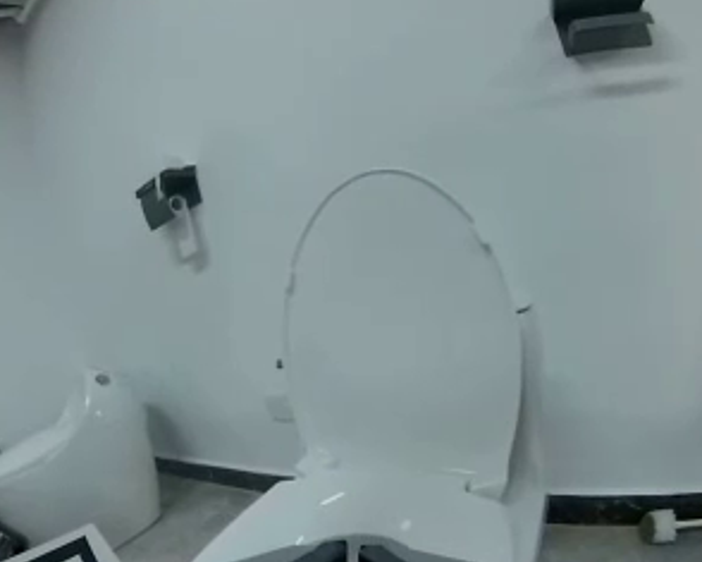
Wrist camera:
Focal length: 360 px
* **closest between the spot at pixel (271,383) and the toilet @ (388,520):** the toilet @ (388,520)
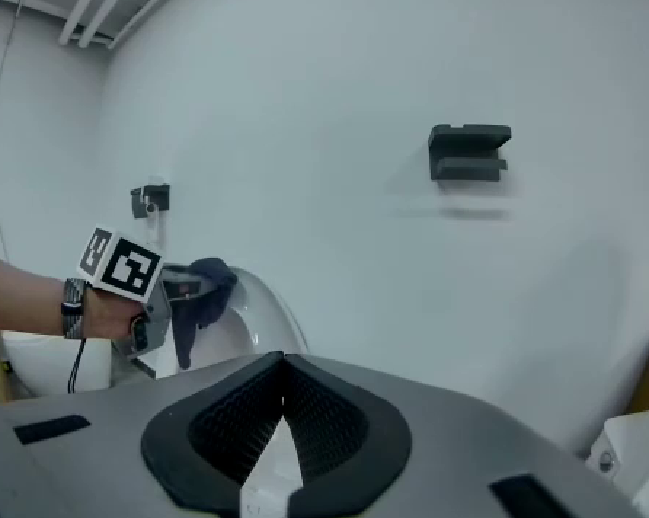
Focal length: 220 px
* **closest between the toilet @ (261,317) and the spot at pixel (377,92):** the toilet @ (261,317)
